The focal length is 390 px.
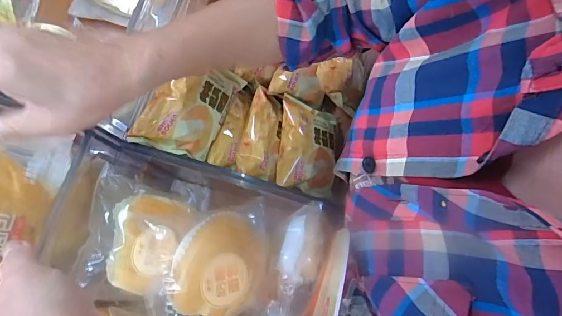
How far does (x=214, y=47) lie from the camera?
1.014 feet

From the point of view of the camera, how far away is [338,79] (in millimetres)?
493

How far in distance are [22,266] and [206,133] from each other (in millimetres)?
246

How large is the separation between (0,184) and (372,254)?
0.946ft

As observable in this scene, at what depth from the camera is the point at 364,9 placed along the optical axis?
0.32m

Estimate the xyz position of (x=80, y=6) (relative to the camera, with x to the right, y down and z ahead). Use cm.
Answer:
(-25.9, -19.6, 50.0)

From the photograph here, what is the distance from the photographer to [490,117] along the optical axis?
22.0cm

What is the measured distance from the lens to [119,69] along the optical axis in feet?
0.91

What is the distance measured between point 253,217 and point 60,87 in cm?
23.1

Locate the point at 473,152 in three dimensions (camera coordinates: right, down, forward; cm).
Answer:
(11.4, -0.3, 23.0)

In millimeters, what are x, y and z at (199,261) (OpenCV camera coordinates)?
(-77, 98, 363)

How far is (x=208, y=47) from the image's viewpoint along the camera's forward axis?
30.6 centimetres

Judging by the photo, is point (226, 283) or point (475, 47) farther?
point (226, 283)

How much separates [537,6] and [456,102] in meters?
0.06

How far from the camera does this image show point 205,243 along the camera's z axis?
0.37 metres

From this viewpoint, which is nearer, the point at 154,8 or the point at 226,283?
the point at 226,283

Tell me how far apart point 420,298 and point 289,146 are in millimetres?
281

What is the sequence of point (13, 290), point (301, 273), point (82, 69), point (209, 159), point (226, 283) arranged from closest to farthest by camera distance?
point (13, 290) < point (82, 69) < point (226, 283) < point (301, 273) < point (209, 159)

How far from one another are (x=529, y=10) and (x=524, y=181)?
0.10m

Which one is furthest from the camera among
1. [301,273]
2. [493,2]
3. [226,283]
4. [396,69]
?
[301,273]

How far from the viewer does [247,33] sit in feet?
1.05

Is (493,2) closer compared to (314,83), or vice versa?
(493,2)

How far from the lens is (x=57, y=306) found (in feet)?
0.69
